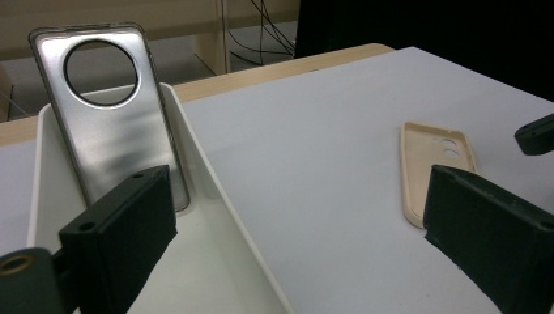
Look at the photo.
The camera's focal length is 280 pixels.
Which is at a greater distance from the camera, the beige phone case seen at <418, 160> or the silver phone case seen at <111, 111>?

The beige phone case.

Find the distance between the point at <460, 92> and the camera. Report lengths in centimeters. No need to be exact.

Around 48 centimeters.

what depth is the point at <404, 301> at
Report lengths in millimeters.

Around 213 millimeters.

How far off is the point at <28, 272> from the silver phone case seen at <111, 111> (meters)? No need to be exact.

Around 0.21 meters.

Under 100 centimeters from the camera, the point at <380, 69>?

Yes.

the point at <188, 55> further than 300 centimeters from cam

No.

